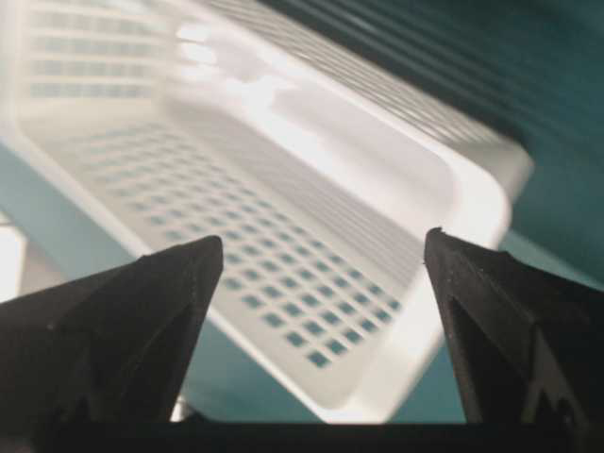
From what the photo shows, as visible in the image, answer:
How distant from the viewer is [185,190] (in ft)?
1.241

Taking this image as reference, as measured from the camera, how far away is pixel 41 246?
575 mm

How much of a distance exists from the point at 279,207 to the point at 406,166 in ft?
0.290

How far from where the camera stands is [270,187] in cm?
39.9

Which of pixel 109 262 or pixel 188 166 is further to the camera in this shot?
pixel 109 262

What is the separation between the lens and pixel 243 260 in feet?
1.120

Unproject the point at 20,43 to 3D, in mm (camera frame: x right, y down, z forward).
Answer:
(-161, -111, 356)

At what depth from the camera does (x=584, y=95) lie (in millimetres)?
287

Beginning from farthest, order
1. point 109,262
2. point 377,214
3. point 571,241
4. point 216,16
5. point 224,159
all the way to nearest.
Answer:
point 109,262 > point 224,159 > point 377,214 > point 571,241 > point 216,16

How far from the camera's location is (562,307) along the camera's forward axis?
0.098 m

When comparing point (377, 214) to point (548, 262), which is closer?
point (548, 262)

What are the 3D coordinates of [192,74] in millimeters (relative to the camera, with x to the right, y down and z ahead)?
(-71, -109, 415)

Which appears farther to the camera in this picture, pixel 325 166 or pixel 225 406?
pixel 225 406

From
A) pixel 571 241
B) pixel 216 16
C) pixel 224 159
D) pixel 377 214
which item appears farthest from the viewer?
pixel 224 159

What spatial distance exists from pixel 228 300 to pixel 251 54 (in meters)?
0.162

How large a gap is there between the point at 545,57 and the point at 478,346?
0.677 feet

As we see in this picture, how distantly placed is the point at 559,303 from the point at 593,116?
221mm

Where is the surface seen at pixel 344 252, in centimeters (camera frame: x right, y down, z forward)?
(2.8, 1.0, 37.0)

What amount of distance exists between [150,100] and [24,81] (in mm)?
90

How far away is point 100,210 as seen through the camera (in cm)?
34.1

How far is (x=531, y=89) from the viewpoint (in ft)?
0.982

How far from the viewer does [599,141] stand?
0.947 ft

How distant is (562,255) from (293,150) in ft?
0.550
